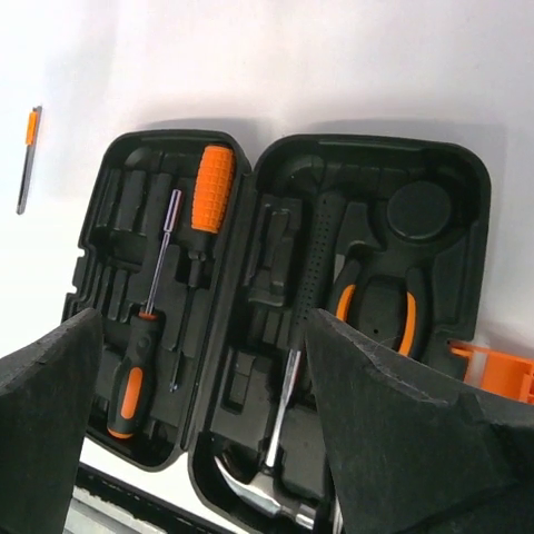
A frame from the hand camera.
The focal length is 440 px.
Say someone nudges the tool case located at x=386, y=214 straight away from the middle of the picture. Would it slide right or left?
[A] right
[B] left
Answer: [A] right
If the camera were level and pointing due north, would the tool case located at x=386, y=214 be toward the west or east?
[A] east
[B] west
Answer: [A] east
